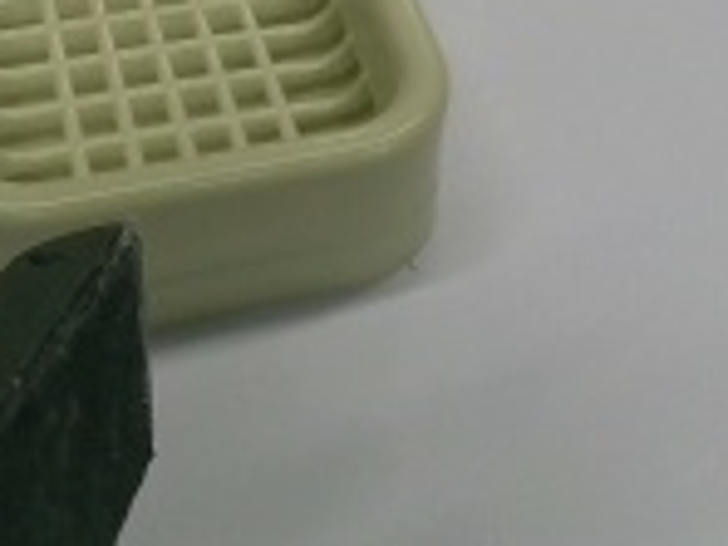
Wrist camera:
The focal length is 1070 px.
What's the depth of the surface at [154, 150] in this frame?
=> 180 mm
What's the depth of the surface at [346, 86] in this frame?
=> 191 mm
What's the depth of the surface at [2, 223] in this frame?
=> 151 mm
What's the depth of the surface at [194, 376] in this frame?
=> 173 mm
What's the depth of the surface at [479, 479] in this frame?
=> 167 mm
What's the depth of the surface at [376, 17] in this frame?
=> 180 mm
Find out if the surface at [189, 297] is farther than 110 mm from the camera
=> Yep
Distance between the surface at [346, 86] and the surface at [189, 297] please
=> 49 mm
